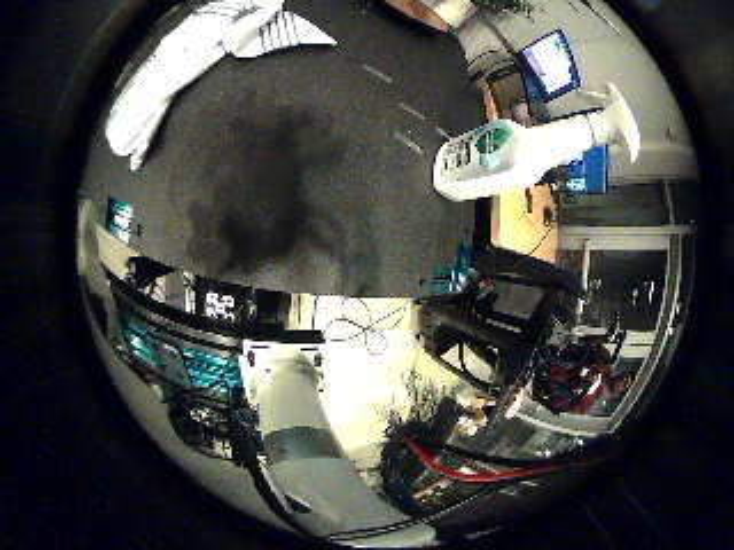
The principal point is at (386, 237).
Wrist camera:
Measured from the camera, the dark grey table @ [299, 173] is 0.16 m away.
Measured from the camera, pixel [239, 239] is 0.13 m away.
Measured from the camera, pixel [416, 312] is 1.33 m away.
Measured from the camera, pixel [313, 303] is 0.93 m away.
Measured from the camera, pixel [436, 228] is 0.26 m away.
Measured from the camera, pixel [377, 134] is 0.20 m away.
